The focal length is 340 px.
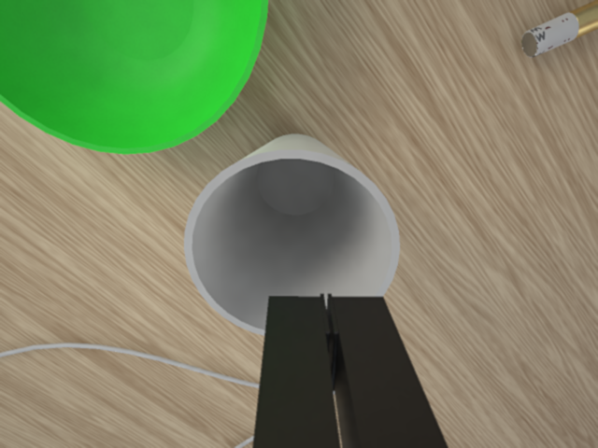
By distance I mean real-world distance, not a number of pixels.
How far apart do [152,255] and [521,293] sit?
0.926 feet

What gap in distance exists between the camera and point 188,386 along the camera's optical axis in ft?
0.996

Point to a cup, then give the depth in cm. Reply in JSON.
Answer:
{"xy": [289, 231], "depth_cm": 21.1}

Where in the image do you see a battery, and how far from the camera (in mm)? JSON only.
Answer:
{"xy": [561, 30], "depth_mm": 176}

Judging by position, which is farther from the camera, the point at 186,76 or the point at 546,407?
the point at 546,407

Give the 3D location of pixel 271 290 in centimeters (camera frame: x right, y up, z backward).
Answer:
(-1.3, -3.2, -16.3)

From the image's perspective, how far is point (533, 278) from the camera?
0.255m

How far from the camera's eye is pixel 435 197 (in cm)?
22.9

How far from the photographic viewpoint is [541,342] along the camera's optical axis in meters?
0.281

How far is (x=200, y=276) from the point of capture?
0.132m

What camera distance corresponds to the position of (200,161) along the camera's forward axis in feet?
0.719

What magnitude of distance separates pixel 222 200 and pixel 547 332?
0.287m

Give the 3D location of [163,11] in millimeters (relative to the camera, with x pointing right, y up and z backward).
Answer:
(-73, 115, -182)

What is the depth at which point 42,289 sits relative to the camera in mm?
261

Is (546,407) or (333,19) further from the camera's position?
(546,407)

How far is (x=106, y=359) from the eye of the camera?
29.1cm

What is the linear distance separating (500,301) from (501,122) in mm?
140

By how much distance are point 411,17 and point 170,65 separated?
0.137 metres

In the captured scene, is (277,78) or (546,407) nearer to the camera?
(277,78)
